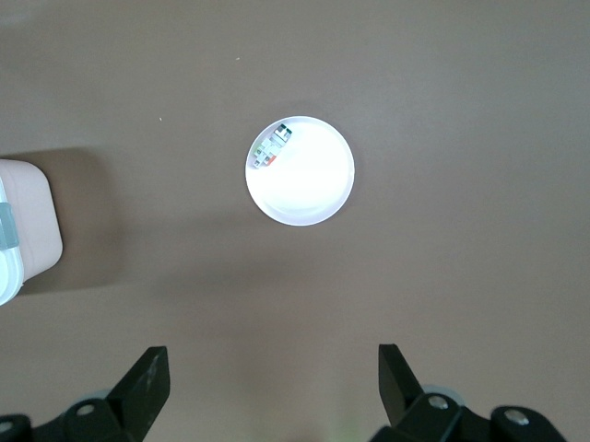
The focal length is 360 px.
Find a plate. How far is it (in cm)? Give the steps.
Pixel: (304, 186)
Edges: (245, 170), (354, 170)
Size in pixels = 354 - 245 = 109 px
Physical size ≈ 18.6 cm
Distance = focal length * physical size / size in pixels = 360 * 18.6 / 109 = 61.4 cm
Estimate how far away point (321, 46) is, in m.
0.587
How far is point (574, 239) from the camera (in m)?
0.627
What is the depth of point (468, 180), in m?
0.616
